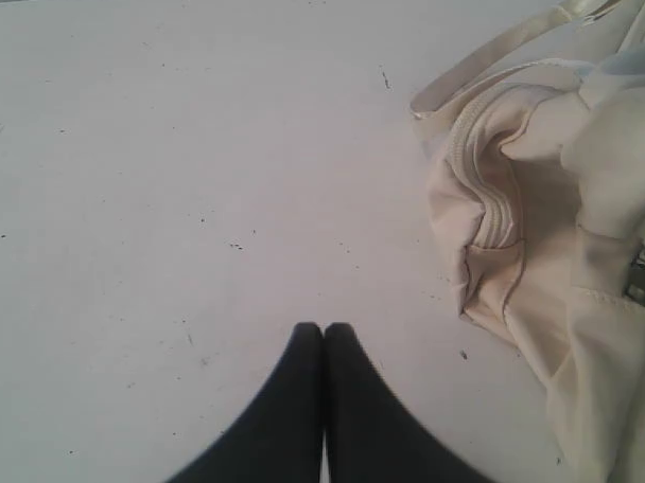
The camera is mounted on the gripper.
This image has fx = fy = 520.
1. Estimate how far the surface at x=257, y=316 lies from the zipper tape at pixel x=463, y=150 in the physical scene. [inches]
around 5.1 in
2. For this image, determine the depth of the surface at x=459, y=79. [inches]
around 17.0 in
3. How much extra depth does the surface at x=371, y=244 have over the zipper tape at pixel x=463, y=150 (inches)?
around 3.1 in
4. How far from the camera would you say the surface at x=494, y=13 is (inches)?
around 20.4 in
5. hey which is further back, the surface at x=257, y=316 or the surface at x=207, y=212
the surface at x=207, y=212
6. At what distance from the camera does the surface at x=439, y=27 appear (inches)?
around 19.8 in
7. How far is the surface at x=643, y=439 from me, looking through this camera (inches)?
around 8.2 in
